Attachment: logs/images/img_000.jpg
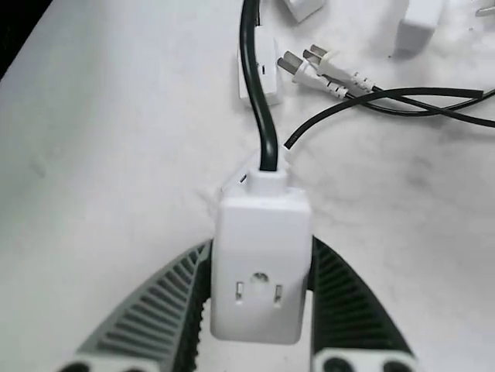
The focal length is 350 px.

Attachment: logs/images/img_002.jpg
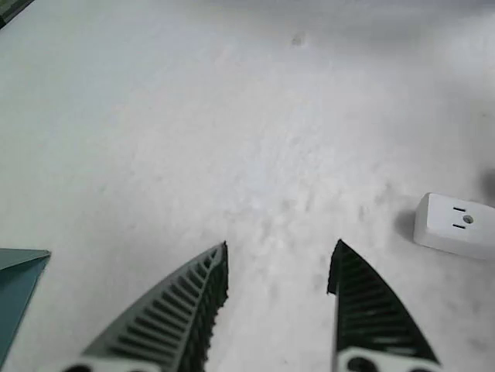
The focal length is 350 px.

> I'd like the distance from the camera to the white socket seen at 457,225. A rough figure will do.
21 centimeters
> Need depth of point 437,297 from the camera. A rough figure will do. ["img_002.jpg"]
21 centimeters
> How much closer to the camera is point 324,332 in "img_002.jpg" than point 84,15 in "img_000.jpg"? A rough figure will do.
14 centimeters
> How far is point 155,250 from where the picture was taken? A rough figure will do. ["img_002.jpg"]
24 centimeters
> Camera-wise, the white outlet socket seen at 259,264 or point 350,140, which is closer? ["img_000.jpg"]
The white outlet socket seen at 259,264
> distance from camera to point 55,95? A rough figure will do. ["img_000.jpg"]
35 centimeters
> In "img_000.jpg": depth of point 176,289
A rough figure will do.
10 centimeters
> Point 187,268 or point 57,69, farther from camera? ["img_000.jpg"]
Point 57,69
